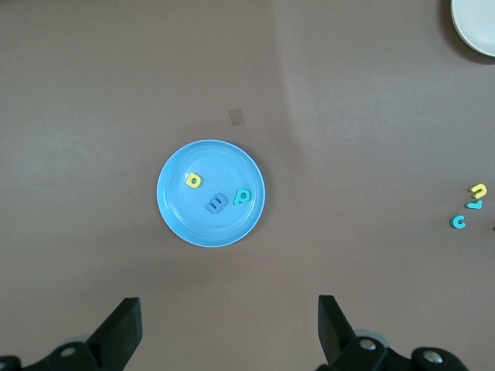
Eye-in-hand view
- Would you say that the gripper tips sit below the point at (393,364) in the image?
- No.
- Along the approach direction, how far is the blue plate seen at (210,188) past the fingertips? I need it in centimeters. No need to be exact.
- Around 40 cm to go.
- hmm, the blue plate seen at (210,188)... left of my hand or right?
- The blue plate seen at (210,188)? left.
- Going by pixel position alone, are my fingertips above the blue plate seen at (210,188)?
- No.
